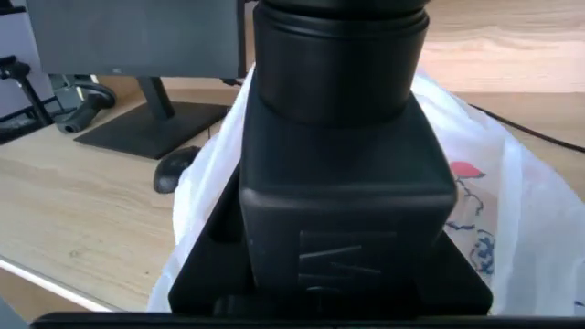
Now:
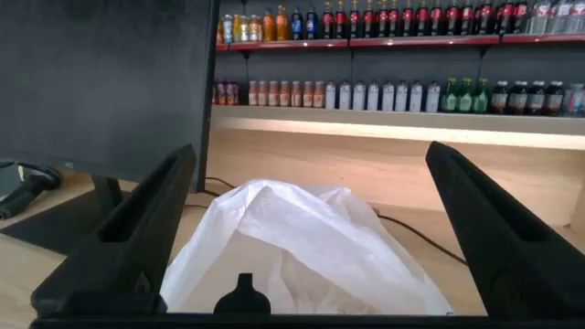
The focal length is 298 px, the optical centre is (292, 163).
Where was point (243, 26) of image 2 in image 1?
out of view
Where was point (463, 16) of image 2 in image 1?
out of view
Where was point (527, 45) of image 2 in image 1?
out of view
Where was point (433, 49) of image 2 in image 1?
out of view
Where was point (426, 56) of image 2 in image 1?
out of view
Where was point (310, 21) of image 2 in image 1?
out of view
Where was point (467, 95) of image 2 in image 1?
out of view
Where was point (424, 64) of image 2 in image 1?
out of view
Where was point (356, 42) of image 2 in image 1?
out of view
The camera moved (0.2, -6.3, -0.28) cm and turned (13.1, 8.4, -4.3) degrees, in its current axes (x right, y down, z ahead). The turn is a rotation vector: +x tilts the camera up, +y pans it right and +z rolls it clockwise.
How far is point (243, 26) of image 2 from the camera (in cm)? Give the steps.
Same point in image 1: out of view, so can't triangulate
Estimated depth ~ 177.7 cm
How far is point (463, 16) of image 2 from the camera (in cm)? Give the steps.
Same point in image 1: out of view, so can't triangulate
Estimated depth ~ 150.4 cm
